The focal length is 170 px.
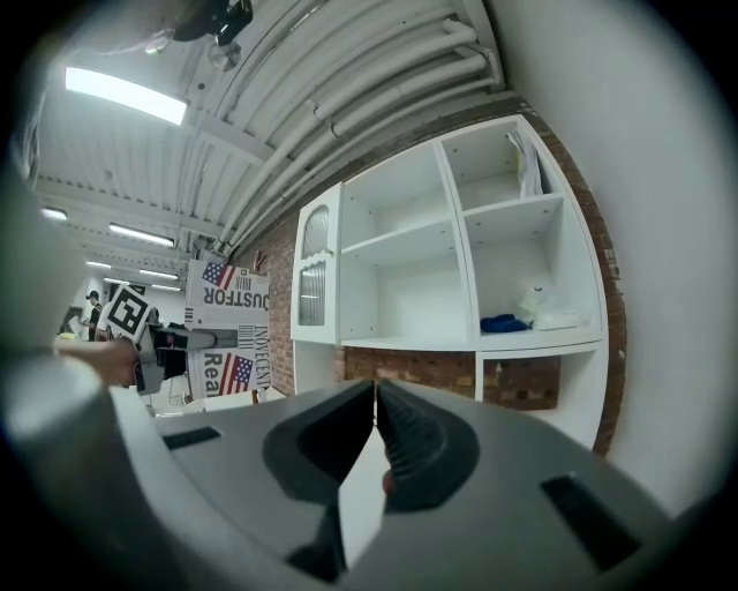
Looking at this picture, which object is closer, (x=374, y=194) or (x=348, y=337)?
(x=348, y=337)

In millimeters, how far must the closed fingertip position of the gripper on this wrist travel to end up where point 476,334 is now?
329

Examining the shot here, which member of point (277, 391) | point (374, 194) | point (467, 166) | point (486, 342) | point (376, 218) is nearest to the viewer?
point (486, 342)

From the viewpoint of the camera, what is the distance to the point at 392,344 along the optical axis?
1.469ft

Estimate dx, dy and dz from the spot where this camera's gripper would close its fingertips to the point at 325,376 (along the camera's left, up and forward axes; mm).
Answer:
(242, -368, 716)

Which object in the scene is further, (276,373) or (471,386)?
(276,373)

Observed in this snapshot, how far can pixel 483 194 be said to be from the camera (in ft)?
1.864

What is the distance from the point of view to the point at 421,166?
0.558 meters

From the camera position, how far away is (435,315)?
0.630 m

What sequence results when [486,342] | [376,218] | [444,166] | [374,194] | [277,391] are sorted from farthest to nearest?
[277,391] > [376,218] > [374,194] > [444,166] > [486,342]

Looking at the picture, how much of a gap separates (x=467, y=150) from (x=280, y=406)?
29.80 inches

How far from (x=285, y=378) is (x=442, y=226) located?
1538mm

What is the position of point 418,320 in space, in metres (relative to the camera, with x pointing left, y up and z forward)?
(-0.171, -0.102, 0.665)

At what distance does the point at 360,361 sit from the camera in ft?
2.894

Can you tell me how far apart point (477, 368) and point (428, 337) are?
0.994 feet

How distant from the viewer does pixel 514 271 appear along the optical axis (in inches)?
19.08

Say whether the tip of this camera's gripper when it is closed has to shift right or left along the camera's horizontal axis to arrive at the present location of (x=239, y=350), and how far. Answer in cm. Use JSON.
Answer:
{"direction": "left", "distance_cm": 26.5}

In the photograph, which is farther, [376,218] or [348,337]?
[376,218]

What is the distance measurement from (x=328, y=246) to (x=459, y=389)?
2.485 feet

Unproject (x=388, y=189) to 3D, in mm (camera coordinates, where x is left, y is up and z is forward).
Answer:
(-59, 456, 691)

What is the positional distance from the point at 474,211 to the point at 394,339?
0.431 meters

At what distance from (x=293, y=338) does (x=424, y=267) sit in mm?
627

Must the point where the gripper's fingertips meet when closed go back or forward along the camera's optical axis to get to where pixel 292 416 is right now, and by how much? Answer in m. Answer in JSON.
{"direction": "back", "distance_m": 0.048}

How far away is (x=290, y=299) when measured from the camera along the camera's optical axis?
1357mm

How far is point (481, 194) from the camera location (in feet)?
1.884

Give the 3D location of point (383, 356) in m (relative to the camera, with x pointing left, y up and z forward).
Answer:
(-0.043, -0.298, 0.811)

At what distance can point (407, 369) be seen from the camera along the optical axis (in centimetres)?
73.3
